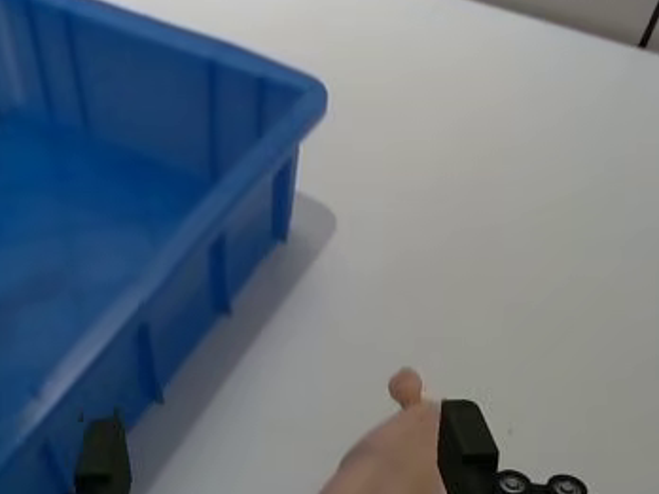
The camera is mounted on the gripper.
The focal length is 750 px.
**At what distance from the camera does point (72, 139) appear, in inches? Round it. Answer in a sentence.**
Point (72, 139) lies at roughly 14 in from the camera.

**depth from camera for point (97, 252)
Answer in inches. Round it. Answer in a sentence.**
Measured from the camera, point (97, 252) is 12 in away.

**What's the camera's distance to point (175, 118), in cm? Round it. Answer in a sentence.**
Point (175, 118) has a depth from the camera of 32 cm.

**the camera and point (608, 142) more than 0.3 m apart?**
yep

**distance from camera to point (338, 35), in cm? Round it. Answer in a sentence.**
Point (338, 35) lies at roughly 44 cm from the camera.

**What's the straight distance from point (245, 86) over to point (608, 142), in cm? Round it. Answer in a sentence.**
The Euclidean distance from point (245, 86) to point (608, 142) measures 21 cm.

